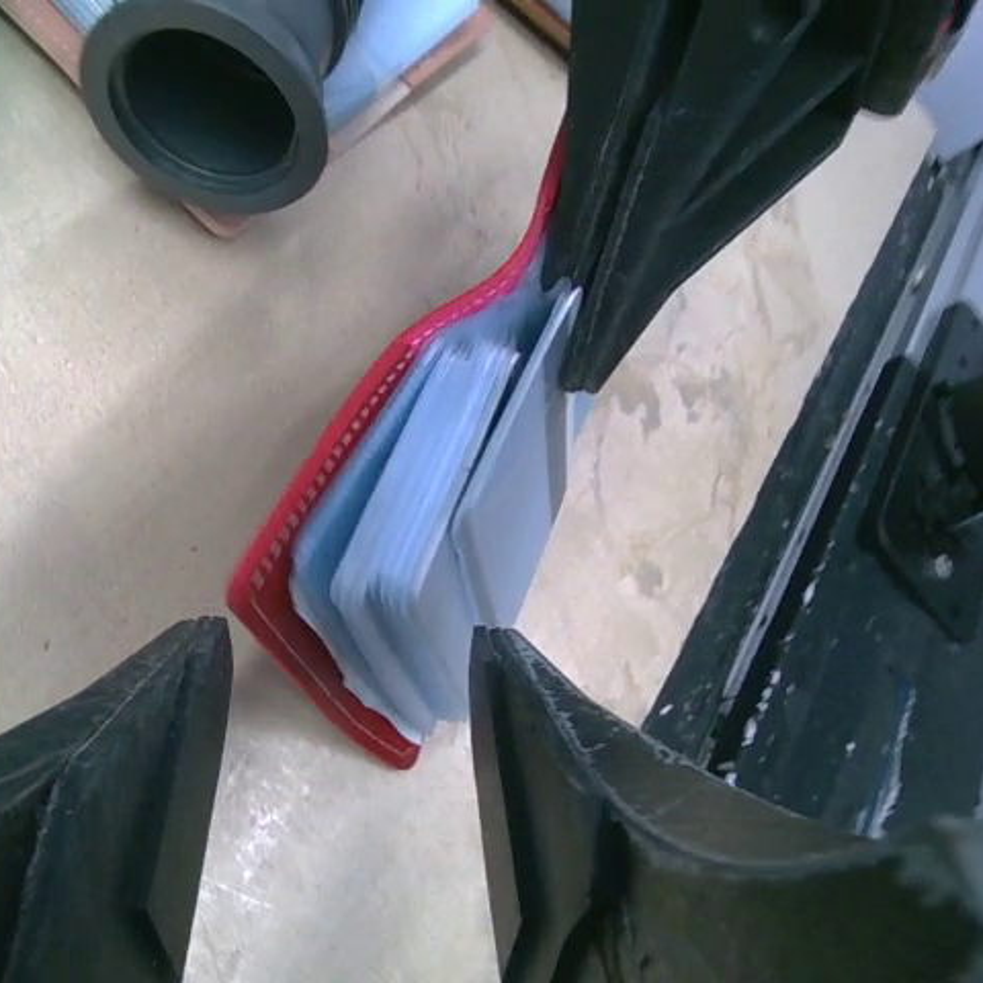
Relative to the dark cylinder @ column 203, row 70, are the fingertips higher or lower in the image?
lower
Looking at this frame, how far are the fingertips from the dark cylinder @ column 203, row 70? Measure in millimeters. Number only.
146
